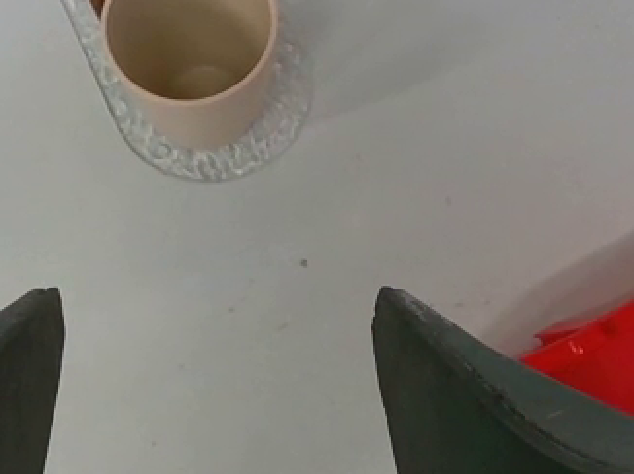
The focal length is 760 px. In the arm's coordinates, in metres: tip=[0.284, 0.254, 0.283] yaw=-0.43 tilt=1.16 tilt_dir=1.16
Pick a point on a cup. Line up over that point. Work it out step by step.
Cup: pixel (189, 14)
Spot straight below the gripper: (242, 382)
Error right in the image: about -0.023 m
Error up in the image: about 0.178 m
Image right, in the arm's axes = (cos(yaw), sin(yaw)) = (cos(-0.43), sin(-0.43)) = (0.909, -0.417)
Image up, in the arm's axes = (-sin(yaw), cos(yaw)) = (0.417, 0.909)
Move = error right * image right + error up * image up = -0.023 * (0.909, -0.417) + 0.178 * (0.417, 0.909) = (0.053, 0.171) m
Target = tip + move = (0.284, 0.254) + (0.053, 0.171) = (0.337, 0.425) m
Length of the move = sqrt(0.053^2 + 0.171^2) = 0.179 m
Already lined up (within 0.02 m)? 0.179 >= 0.02, so no
